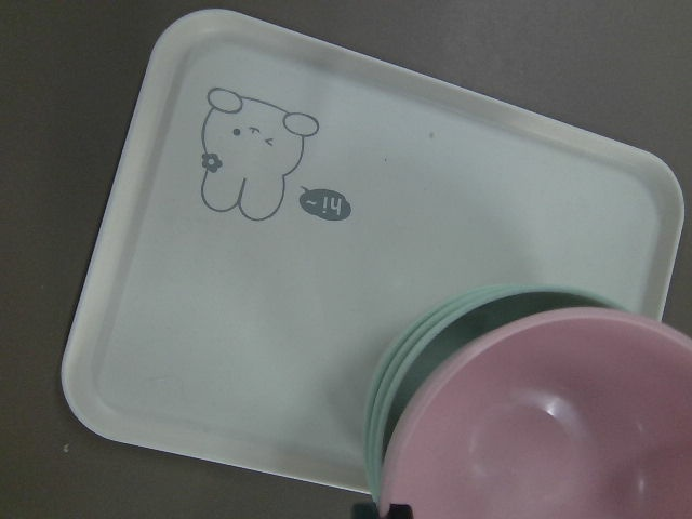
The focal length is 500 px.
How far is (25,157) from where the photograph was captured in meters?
0.25

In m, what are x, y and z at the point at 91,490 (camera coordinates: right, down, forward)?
(-0.128, 0.114, 0.252)

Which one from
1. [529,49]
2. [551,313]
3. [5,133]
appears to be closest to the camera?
[551,313]

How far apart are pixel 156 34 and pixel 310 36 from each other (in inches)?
3.14

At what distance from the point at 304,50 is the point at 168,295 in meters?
0.15

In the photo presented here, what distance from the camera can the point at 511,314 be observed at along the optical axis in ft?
0.82

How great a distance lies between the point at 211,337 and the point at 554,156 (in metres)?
0.22

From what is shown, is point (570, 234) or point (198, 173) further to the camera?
point (570, 234)

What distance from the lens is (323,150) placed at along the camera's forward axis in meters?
0.27

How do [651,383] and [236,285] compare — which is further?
[236,285]

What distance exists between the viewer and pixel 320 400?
0.27 meters

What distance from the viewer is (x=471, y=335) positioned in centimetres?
24.0

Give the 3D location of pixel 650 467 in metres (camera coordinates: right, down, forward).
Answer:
(0.127, 0.086, 0.209)

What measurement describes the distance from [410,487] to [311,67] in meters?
0.21

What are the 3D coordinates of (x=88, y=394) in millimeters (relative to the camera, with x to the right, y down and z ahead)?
(-127, 65, 247)

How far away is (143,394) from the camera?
0.26 metres

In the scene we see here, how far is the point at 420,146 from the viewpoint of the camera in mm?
279

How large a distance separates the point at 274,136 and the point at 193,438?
0.16 meters

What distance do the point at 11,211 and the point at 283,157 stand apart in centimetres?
13.7

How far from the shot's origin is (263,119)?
265mm

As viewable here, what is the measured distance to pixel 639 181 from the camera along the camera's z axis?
0.30 metres

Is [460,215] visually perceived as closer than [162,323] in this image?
No

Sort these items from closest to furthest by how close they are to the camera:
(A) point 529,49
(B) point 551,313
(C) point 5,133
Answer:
(B) point 551,313
(C) point 5,133
(A) point 529,49
